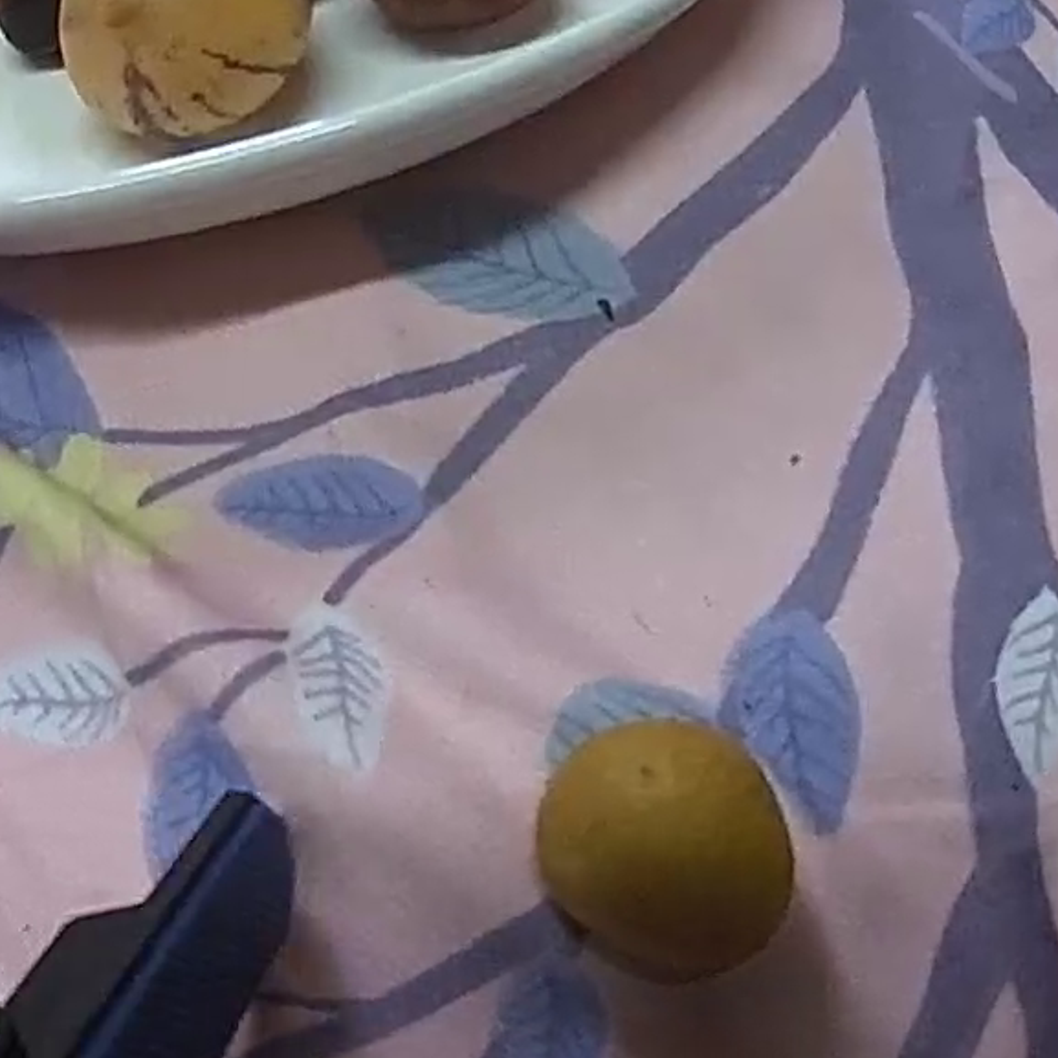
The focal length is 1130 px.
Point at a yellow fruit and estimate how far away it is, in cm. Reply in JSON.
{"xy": [666, 848], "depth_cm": 10.7}
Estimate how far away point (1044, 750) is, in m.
0.138
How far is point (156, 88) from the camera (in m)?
0.152
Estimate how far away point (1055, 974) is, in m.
0.120
